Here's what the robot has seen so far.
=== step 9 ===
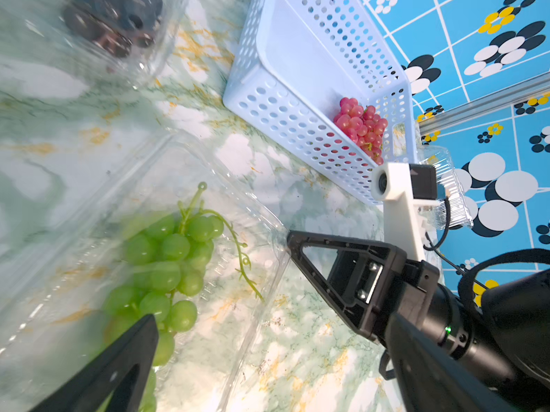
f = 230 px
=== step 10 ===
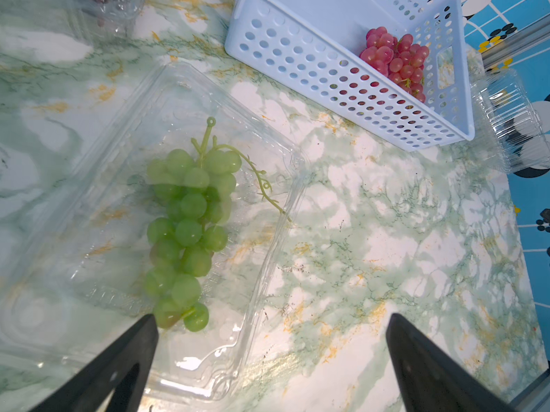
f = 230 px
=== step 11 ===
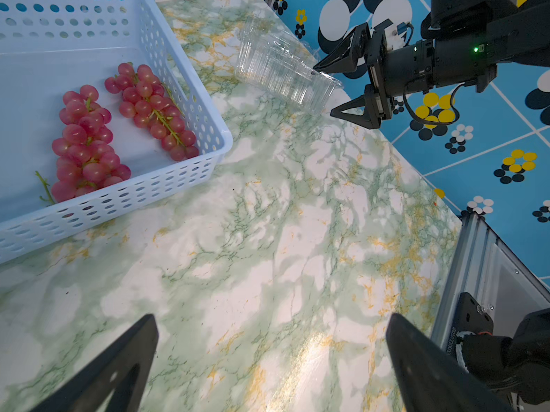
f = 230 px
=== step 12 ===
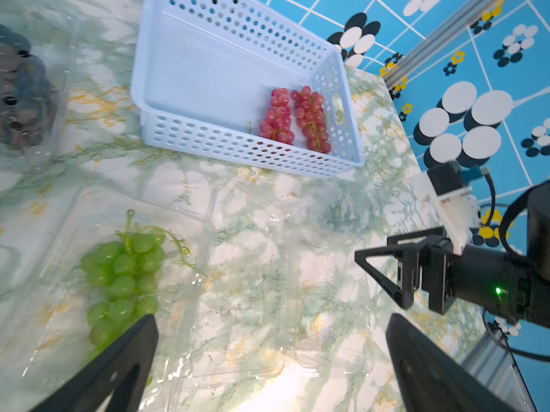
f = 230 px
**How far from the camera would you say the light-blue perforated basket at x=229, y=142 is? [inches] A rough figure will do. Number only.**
12

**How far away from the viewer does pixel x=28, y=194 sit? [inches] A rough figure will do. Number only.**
9

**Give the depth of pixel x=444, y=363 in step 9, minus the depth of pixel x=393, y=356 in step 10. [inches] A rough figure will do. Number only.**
-1

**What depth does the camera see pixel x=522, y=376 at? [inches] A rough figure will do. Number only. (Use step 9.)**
7

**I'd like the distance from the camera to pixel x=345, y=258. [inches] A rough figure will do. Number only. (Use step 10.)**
11

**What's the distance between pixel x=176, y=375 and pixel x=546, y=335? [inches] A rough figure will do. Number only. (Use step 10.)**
32

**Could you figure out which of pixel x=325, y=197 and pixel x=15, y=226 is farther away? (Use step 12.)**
pixel x=325, y=197

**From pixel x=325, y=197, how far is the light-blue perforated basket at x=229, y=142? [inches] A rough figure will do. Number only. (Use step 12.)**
9

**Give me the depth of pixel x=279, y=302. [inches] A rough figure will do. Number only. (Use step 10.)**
9

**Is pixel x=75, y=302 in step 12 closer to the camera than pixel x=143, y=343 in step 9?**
no

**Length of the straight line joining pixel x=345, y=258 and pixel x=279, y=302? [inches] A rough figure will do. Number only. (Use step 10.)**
4

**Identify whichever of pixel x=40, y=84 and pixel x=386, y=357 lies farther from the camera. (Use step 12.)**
pixel x=386, y=357

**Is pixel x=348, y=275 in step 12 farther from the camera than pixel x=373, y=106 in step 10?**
yes

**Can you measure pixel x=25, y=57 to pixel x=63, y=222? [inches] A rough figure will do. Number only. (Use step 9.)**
4

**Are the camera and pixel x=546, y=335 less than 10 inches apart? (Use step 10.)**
no

